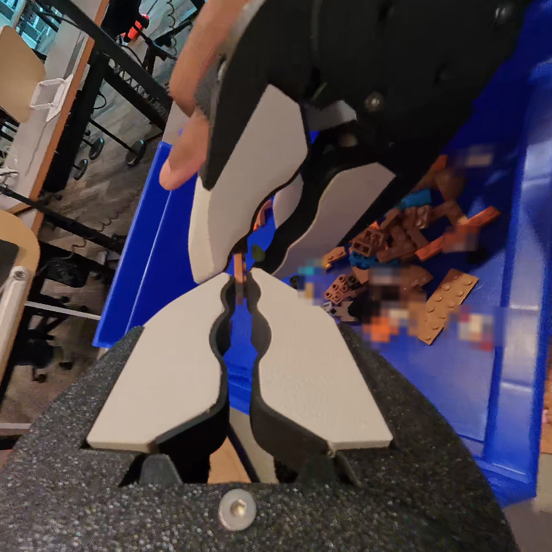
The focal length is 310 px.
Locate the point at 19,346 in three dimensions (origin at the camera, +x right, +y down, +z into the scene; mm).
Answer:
(-1175, 326, 1261)

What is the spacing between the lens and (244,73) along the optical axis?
98mm

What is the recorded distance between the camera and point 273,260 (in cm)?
15.8

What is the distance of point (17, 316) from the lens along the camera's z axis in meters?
0.32

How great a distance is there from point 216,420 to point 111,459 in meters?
0.02

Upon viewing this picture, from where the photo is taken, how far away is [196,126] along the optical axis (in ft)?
0.43

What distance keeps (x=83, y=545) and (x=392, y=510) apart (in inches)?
1.88

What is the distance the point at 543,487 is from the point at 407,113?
0.22 m

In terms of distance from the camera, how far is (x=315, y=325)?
96mm

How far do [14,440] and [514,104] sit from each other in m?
2.17

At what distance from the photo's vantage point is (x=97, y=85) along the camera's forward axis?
162.9 cm

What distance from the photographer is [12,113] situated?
53.50 inches

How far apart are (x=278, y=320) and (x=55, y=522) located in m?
0.07

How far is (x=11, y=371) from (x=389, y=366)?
1.74 meters

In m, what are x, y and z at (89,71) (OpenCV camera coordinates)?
(-0.995, -1.062, 1.614)

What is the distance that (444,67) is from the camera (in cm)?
11.5

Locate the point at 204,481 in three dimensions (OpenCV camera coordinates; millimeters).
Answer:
(-72, 205, 285)

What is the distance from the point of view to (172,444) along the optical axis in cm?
6.1
